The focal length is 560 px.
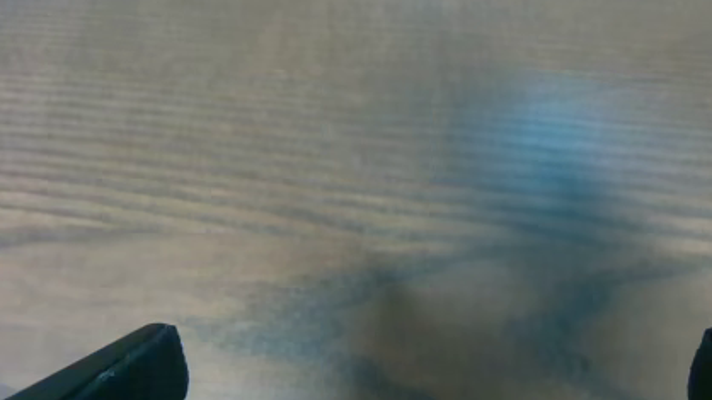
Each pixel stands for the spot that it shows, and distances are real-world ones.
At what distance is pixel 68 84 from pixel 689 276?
28.3 cm

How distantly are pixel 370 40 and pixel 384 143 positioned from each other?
5.8cm

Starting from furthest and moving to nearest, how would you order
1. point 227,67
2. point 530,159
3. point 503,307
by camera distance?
point 227,67
point 530,159
point 503,307

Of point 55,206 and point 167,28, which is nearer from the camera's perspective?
point 55,206

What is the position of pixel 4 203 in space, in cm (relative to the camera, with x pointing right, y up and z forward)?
(-14.4, -0.1, 24.9)

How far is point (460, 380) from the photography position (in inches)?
7.82

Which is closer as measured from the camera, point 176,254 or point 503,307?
point 503,307

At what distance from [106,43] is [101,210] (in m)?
0.09

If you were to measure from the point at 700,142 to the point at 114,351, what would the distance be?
23.4 cm

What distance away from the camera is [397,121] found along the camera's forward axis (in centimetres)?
24.4

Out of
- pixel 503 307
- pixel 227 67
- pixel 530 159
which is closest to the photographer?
pixel 503 307

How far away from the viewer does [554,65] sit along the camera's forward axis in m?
0.25

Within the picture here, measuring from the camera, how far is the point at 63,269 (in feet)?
0.77

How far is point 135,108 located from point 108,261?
72 millimetres

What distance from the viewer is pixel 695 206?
212 millimetres

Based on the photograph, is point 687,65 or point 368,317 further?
point 687,65

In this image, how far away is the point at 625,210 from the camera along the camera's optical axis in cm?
21.5

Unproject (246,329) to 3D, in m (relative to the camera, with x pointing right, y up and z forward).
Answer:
(-0.040, -0.048, 0.216)

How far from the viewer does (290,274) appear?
22.2cm

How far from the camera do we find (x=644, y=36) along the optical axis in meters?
0.25

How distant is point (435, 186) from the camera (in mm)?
229

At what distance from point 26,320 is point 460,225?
0.551 ft

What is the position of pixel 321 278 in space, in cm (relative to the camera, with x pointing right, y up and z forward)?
(-1.3, -3.0, 22.0)
